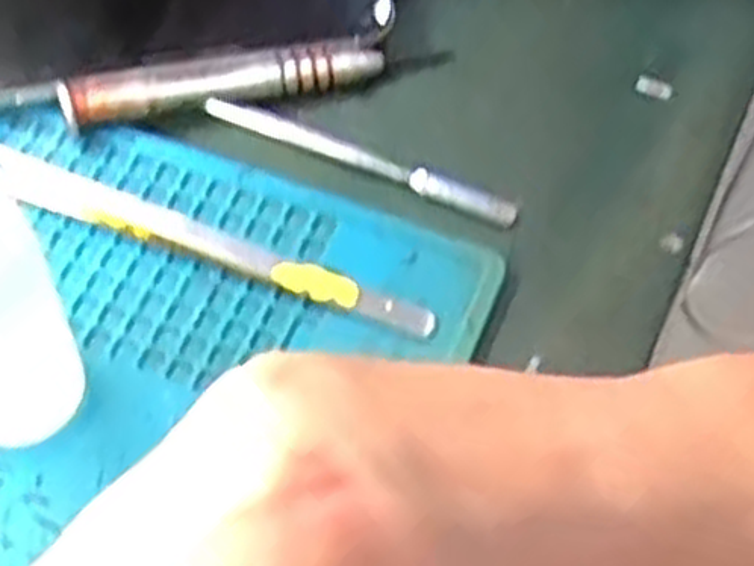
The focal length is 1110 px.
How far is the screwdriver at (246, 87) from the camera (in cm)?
32.0
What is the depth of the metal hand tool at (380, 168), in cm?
31.2
